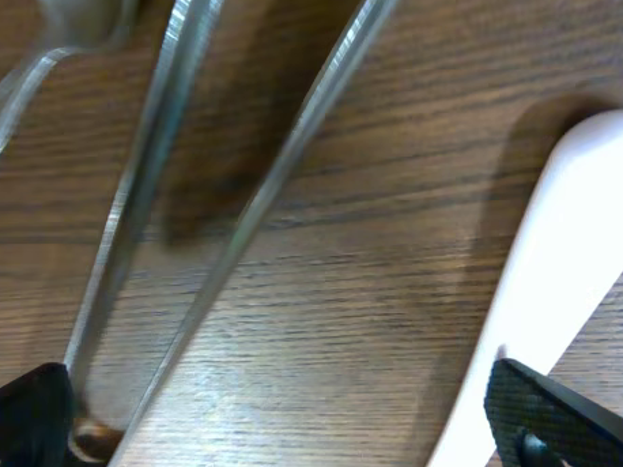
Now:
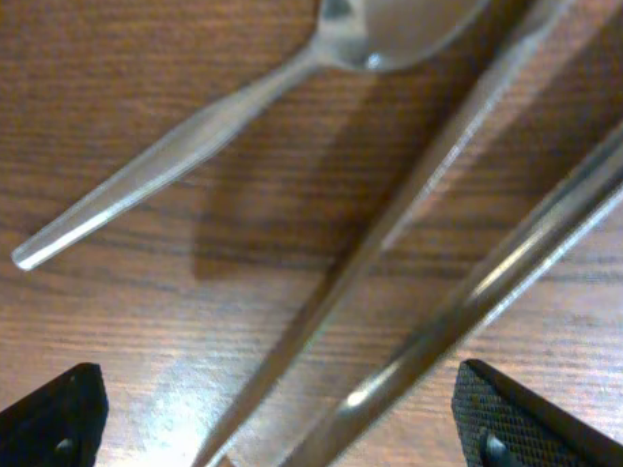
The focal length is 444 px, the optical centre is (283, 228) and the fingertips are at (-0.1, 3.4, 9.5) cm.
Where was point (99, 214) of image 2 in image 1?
out of view
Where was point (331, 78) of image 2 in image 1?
[70, 62]
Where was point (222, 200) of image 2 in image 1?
[20, 190]
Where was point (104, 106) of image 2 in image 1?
out of view
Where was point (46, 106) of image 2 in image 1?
out of view
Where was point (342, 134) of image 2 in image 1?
[96, 114]
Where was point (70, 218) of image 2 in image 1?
out of view
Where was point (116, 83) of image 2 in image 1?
out of view
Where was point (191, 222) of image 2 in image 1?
[3, 213]
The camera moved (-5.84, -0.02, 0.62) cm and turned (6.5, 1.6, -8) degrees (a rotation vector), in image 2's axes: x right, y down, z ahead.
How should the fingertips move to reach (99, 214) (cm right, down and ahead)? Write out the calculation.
In image 1: out of view, so can't triangulate
Estimated depth: about 12.1 cm
Right of the camera = (x - centre x) * depth / focal length = (99 - 283) * 12.1 / 444 = -5.0 cm
Down from the camera = (y - centre y) * depth / focal length = (214 - 228) * 12.1 / 444 = -0.4 cm
Offset = (right, down, depth) - fingertips = (-5.0, -0.4, 12.1) - (-0.1, 3.4, 9.5) = (-4.9, -3.8, 2.6) cm
Between the fingers? no
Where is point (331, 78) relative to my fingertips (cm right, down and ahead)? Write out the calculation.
In image 1: (70, 62)
Lens distortion: small
With the camera's turn undone = (70, 62) rotated by (-6.5, -1.6, 8) degrees = (84, 88)
Shift in x = 84 - 331 = -247 px
Pixels from centre = 84 - 283 = -199 px
Depth = (focal length * move right - pixels from centre * move ahead) / shift = (444 * (-5.84) - (-199) * 0.62) / (-247) = (-2592.96 - (-123.38)) / (-247) = -2469.58 / (-247) = 10.0 cm
Right of the camera = (x - centre x) * depth / focal length = (331 - 283) * 10.0 / 444 = 1.1 cm
Down from the camera = (y - centre y) * depth / focal length = (78 - 228) * 10.0 / 444 = -3.4 cm
Offset = (right, down, depth) - fingertips = (1.1, -3.4, 10.0) - (-0.1, 3.4, 9.5) = (1.2, -6.8, 0.5) cm
Between the fingers? no
